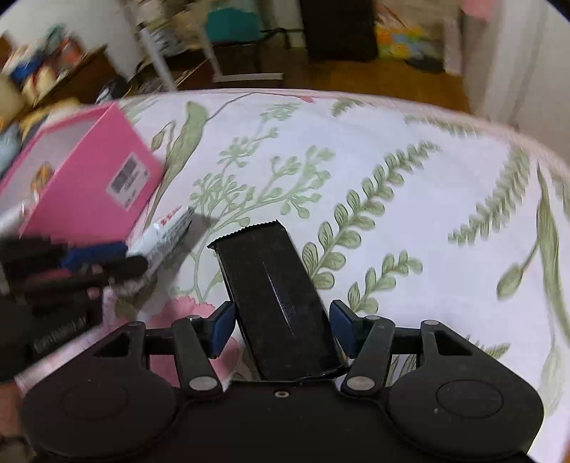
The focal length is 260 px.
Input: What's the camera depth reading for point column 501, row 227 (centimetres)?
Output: About 16.9 cm.
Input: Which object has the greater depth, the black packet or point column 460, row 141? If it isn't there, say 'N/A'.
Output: Point column 460, row 141.
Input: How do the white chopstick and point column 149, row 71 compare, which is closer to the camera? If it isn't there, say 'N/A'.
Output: N/A
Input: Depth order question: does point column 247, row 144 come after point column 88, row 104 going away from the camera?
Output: No.
